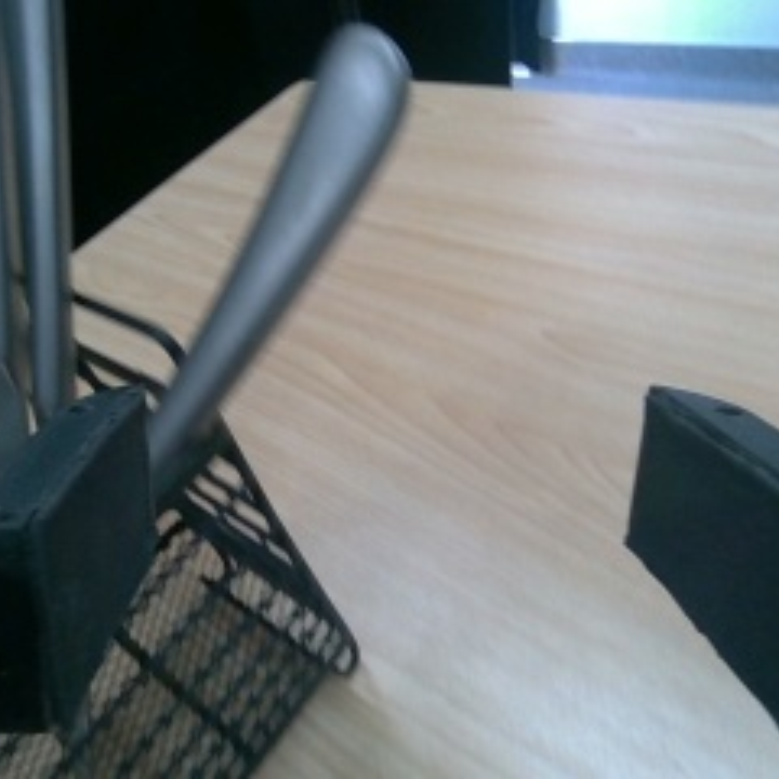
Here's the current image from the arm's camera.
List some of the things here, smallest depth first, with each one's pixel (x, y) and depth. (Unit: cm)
- silver metal utensil: [355, 108], 10.6 cm
- silver metal utensil: [43, 339], 14.9 cm

